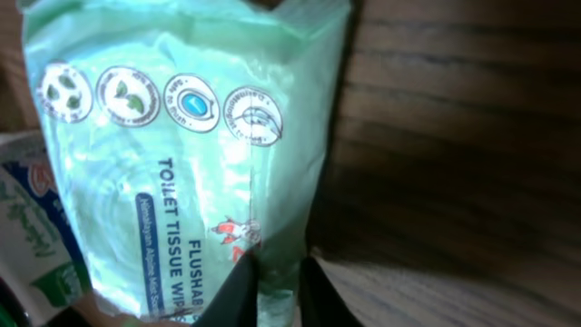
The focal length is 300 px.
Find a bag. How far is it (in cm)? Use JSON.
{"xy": [182, 85], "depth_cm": 6.8}
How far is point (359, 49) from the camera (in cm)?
6.6
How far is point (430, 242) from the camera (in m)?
0.077
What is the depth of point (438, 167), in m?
0.068
